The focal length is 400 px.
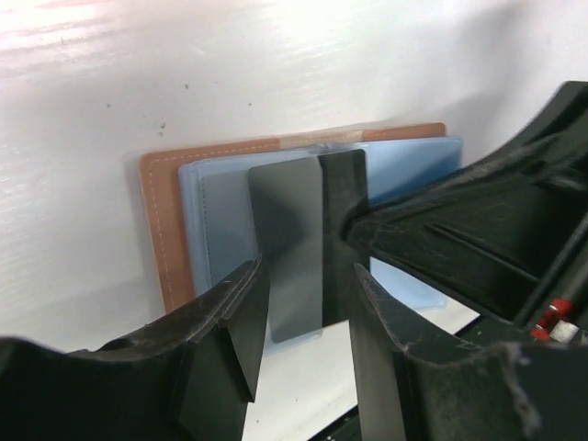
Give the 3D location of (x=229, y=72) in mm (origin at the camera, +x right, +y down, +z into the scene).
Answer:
(-25, -57, 156)

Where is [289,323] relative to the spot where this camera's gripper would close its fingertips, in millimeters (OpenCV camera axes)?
(-6, 32, 45)

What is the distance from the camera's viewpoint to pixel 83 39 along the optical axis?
0.430ft

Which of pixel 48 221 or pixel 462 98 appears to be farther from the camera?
pixel 462 98

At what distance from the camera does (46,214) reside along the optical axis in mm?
139

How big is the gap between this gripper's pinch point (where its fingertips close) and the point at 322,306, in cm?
5.6

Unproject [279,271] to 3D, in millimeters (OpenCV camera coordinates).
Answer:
(-6, 23, 180)

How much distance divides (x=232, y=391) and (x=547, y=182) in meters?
0.131

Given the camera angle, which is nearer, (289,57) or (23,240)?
(23,240)

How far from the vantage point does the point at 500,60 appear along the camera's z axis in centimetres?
23.2

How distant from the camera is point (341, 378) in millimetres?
234

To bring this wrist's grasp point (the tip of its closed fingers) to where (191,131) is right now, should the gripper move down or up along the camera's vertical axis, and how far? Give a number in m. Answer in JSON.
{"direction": "up", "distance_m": 0.052}

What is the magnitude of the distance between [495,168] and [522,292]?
0.052m

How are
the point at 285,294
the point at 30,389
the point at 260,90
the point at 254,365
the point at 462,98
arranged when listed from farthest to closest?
the point at 462,98
the point at 285,294
the point at 260,90
the point at 254,365
the point at 30,389

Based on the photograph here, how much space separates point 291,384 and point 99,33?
0.182m

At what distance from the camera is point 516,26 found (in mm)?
232

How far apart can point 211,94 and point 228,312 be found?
3.72 inches

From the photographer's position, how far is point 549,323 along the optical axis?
152mm

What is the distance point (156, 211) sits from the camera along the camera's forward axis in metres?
0.156

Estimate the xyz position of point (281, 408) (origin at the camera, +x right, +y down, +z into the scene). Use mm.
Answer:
(-6, 103, 216)

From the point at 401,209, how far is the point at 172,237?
95 mm

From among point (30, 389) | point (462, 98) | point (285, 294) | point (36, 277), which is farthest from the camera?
point (462, 98)

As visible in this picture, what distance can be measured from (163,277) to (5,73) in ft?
0.279

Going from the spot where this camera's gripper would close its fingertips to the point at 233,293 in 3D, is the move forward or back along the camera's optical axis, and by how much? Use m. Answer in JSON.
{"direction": "back", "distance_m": 0.042}

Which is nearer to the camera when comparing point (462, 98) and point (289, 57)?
point (289, 57)

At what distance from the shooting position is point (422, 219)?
166 millimetres

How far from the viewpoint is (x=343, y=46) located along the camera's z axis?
178 mm
